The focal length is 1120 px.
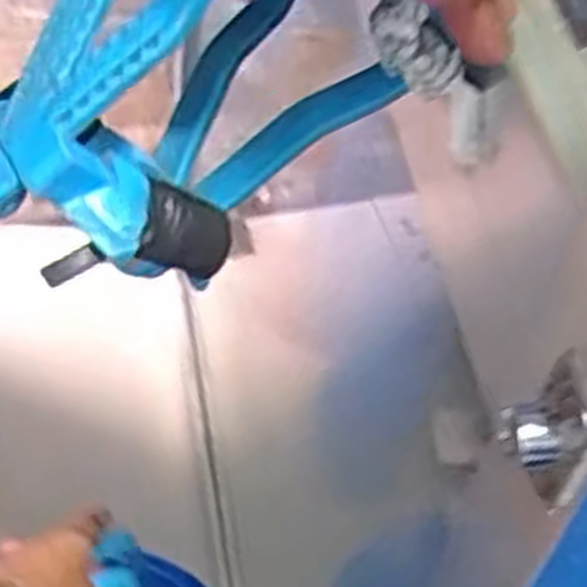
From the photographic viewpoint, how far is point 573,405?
0.29 m

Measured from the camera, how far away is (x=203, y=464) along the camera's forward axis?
1326mm

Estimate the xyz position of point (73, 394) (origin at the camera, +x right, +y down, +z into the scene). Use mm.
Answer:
(-277, 128, 1405)

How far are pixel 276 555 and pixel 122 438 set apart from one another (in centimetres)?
26.7

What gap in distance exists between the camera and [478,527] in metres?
1.19

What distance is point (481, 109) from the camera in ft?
1.13

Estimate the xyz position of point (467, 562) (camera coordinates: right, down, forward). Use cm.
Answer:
(17.8, 27.6, 116.5)

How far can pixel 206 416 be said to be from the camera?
1346mm

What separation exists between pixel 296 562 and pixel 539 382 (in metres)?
0.94

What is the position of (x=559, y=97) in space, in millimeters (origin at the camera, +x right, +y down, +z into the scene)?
(73, -54, 310)

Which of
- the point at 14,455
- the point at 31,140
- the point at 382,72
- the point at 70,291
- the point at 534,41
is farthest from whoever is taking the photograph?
the point at 70,291

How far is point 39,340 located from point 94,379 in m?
0.09

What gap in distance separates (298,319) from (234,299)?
86mm

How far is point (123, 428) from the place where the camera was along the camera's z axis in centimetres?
137.9

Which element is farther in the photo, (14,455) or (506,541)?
(14,455)

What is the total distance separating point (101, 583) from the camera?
0.70 meters

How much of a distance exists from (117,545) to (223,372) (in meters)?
0.67

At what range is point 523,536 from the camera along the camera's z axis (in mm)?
1161

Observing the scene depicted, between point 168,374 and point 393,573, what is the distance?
40.1cm

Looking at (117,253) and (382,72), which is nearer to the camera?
(117,253)

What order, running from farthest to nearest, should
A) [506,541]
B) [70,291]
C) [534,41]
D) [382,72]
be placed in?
1. [70,291]
2. [506,541]
3. [382,72]
4. [534,41]

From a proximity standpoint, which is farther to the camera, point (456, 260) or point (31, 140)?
point (456, 260)

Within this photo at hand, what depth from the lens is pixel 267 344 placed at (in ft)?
4.62
